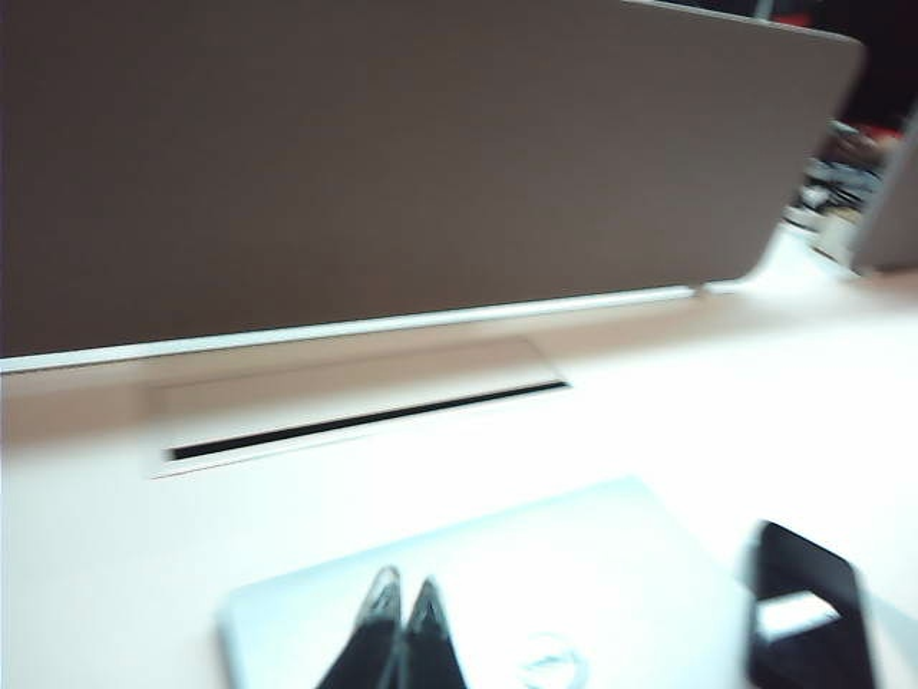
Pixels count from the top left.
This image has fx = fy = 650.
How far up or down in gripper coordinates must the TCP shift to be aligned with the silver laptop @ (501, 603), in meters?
down 0.258 m
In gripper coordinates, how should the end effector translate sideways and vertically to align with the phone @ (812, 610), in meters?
right 0.235 m / down 0.288 m
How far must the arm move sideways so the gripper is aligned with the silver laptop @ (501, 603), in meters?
right 0.026 m
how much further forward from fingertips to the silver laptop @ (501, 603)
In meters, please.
0.214 m
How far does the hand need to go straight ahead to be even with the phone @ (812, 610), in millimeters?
235 mm
